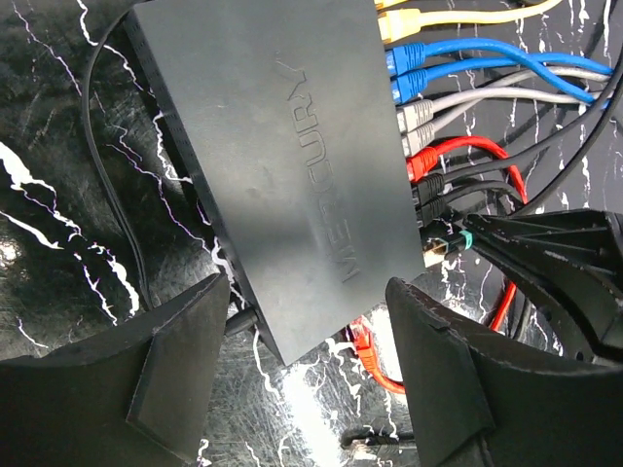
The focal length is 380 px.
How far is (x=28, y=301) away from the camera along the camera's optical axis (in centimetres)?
14.3

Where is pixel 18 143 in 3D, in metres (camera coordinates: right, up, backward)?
(-0.103, 0.033, -0.131)

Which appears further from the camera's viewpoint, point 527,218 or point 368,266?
point 527,218

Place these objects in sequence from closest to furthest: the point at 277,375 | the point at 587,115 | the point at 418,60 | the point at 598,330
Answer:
the point at 598,330 < the point at 418,60 < the point at 277,375 < the point at 587,115

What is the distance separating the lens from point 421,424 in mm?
103

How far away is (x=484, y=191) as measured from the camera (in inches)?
10.85

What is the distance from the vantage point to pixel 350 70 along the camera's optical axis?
0.165 m

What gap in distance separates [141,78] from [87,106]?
23 millimetres

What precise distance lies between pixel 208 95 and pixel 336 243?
8.6cm

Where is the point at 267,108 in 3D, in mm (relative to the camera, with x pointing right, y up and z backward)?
(-18, 51, -149)

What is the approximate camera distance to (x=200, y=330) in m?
0.113

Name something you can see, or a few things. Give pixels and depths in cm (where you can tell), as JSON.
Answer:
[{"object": "mercury switch", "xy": [292, 165], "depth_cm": 16.0}, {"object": "loose red cable", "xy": [369, 350]}]

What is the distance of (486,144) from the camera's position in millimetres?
253

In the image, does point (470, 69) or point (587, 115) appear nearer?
point (470, 69)

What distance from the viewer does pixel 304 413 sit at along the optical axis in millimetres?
232

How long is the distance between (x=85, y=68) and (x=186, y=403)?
0.398 ft

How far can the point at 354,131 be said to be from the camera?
0.570 feet

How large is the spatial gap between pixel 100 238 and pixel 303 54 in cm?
11.0
